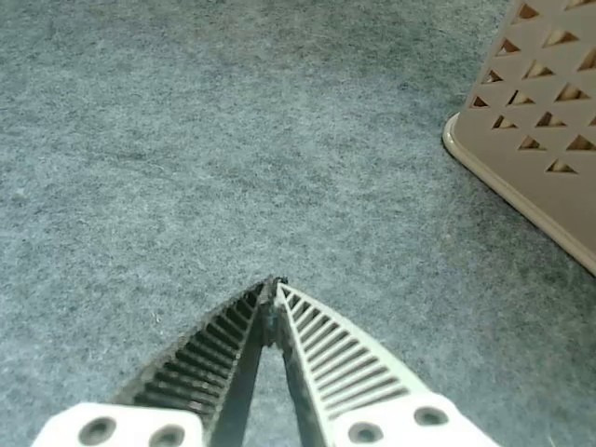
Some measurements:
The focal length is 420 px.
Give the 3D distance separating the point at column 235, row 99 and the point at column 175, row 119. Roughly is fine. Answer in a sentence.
The vector from the point at column 235, row 99 to the point at column 175, row 119 has a length of 0.03m.

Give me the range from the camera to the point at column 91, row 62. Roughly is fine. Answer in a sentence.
From where the picture was taken, the point at column 91, row 62 is about 0.25m away.

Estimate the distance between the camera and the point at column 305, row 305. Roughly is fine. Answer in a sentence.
The point at column 305, row 305 appears at a camera distance of 0.11m.

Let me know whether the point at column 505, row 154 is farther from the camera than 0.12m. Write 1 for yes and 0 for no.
1

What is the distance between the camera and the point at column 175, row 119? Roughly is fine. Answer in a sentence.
By my estimate, the point at column 175, row 119 is 0.23m from the camera.

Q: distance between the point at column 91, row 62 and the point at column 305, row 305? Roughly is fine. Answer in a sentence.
The distance from the point at column 91, row 62 to the point at column 305, row 305 is 0.22m.

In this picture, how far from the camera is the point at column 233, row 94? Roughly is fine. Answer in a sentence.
Looking through the camera, the point at column 233, row 94 is about 0.24m away.

